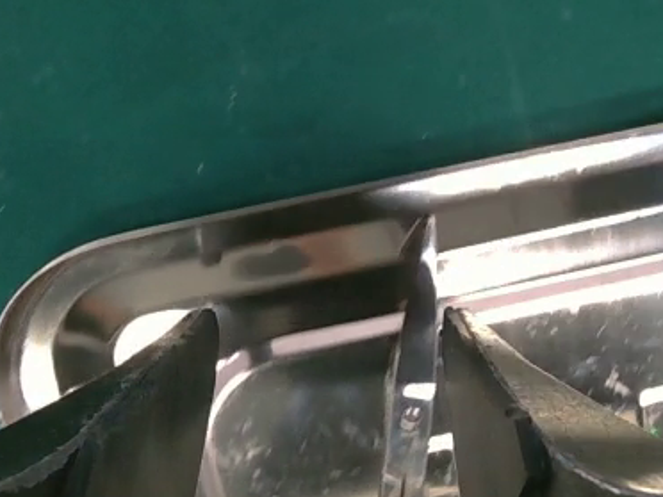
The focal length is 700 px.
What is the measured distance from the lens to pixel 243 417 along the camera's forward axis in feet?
0.560

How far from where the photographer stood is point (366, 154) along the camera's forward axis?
15.2 centimetres

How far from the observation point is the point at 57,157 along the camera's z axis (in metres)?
0.151

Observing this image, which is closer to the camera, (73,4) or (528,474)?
(528,474)

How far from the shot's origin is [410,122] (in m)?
0.149

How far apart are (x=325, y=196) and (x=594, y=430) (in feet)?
0.278

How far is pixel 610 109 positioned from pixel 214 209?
0.296ft

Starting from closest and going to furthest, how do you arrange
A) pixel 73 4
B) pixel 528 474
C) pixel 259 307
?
1. pixel 528 474
2. pixel 73 4
3. pixel 259 307

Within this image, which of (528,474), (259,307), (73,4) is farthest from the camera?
(259,307)

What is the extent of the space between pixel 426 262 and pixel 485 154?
0.028m

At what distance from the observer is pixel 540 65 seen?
14.6 centimetres

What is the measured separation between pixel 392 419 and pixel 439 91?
0.080m

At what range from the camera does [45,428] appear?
0.089 meters

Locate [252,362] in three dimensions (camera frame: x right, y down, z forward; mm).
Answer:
(-18, 27, 166)

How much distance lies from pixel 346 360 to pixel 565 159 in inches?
2.70

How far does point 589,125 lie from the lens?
0.150 meters

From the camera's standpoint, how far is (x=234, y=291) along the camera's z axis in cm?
16.0

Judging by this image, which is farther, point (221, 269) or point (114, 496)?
point (221, 269)

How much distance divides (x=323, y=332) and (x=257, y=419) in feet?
0.090

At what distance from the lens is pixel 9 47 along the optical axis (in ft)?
0.473

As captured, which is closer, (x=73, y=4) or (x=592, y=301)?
(x=73, y=4)

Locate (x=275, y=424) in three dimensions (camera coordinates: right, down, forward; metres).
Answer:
(-0.013, 0.042, 0.171)

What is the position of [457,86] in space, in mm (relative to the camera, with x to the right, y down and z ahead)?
(27, -35, 147)
